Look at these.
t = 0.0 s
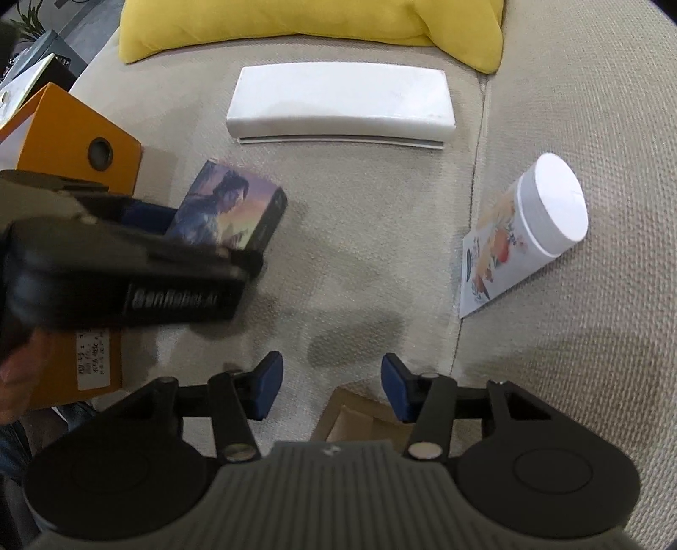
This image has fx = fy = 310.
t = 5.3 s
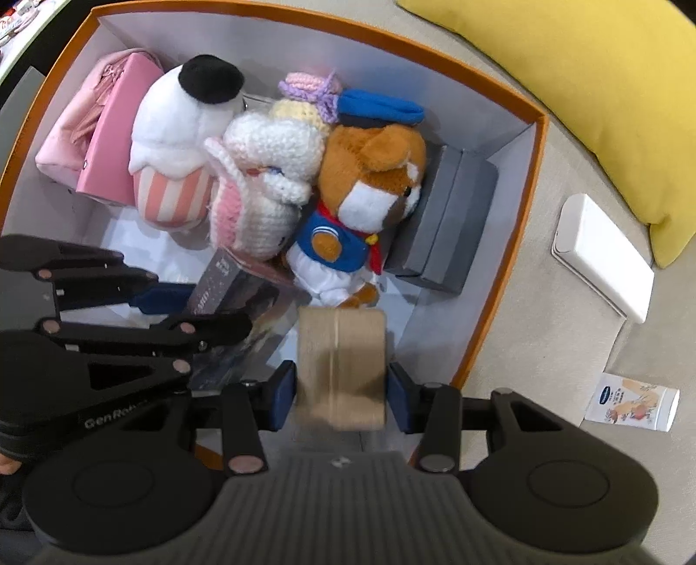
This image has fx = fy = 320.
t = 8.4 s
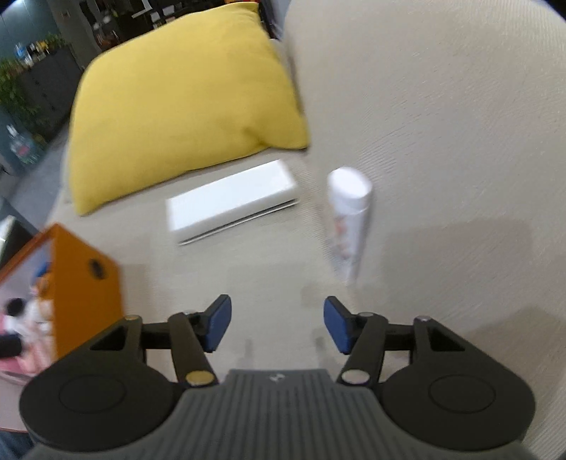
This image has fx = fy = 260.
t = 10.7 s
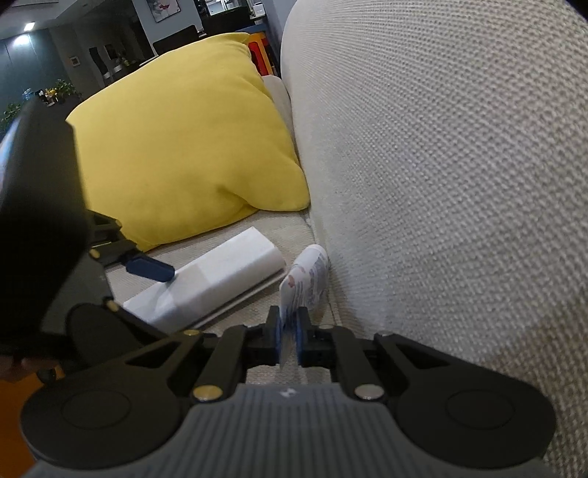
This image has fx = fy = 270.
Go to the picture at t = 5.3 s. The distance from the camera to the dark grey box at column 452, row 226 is 148 mm.
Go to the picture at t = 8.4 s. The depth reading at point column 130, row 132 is 364 mm.
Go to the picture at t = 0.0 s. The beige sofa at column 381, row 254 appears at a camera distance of 206 mm.
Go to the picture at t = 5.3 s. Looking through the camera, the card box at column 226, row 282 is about 146 mm away.
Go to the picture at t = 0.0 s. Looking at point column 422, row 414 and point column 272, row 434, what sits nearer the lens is point column 422, row 414.
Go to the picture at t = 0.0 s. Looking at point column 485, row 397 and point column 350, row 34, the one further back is point column 350, row 34.
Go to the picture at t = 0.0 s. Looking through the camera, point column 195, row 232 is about 174 mm away.
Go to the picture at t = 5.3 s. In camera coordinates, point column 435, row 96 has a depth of 139 mm.
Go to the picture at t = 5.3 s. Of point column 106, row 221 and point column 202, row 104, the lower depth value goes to point column 202, row 104.
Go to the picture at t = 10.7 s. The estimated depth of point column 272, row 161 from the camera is 362 mm.
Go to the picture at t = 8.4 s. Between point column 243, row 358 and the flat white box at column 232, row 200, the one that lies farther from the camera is the flat white box at column 232, row 200.
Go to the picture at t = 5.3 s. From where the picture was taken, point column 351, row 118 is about 137 mm away.
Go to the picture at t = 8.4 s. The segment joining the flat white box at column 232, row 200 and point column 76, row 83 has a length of 3090 mm.
